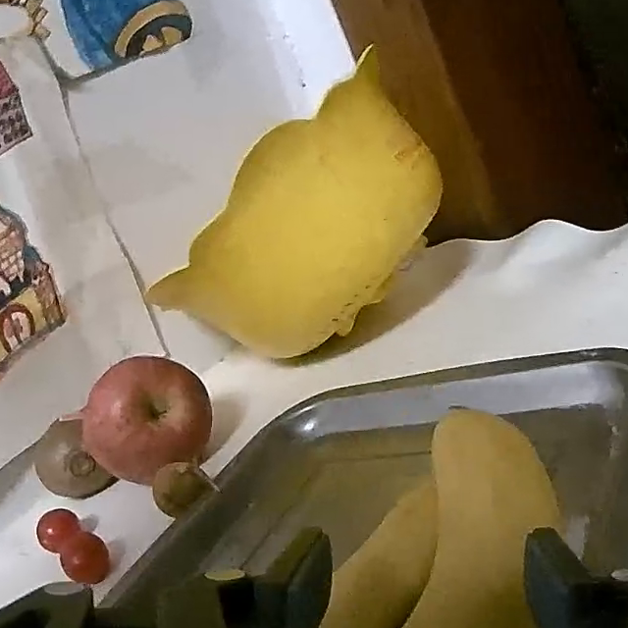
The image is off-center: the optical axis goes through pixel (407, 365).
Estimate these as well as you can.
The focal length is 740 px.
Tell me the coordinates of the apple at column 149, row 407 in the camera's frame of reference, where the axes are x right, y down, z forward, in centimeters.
[-14.5, 2.0, 36.8]
